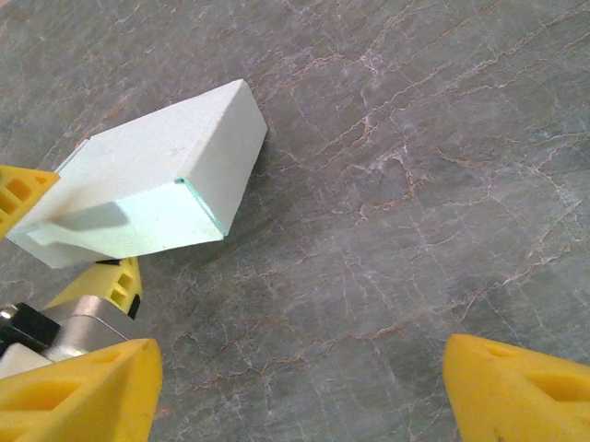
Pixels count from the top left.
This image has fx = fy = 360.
The paper box @ (156, 175) lies roughly 126 millimetres from the fingertips.
